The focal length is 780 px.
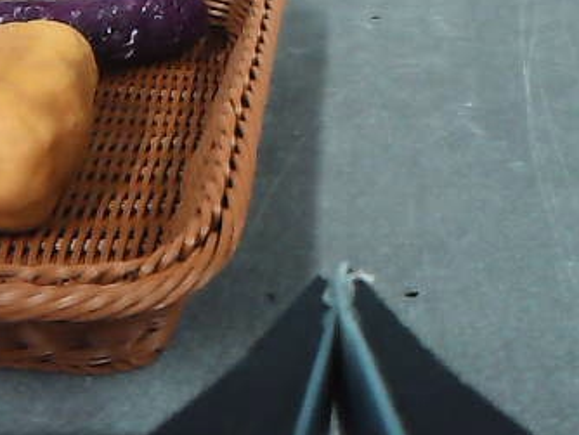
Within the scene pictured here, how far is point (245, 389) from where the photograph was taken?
0.091m

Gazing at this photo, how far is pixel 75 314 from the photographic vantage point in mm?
214

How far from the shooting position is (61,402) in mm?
262

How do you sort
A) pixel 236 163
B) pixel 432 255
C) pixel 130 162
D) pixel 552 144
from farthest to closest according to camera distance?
pixel 552 144 > pixel 130 162 > pixel 432 255 > pixel 236 163

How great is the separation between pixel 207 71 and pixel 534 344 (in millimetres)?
217

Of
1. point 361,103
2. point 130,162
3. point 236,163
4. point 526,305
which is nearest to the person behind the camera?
point 236,163

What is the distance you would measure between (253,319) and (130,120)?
0.130 meters

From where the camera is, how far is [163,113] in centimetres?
37.2

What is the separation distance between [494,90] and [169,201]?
0.194 metres

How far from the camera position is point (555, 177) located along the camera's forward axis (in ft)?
1.158

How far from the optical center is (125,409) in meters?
0.259

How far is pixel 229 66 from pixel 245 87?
0.056m

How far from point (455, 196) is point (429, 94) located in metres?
0.089

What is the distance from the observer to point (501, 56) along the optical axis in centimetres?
44.4

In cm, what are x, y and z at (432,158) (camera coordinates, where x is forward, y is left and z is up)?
(36.4, -6.7, 2.8)

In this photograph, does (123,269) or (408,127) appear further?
(408,127)

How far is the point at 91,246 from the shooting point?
0.990ft

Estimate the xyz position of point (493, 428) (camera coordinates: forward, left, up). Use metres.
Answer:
(0.083, -0.021, -0.022)

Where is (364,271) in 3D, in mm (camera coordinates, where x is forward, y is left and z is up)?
(307, -29, -21)

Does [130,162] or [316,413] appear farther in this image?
[130,162]

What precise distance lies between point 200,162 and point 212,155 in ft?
0.188

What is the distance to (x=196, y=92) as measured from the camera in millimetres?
388

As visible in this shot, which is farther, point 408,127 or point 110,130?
point 408,127
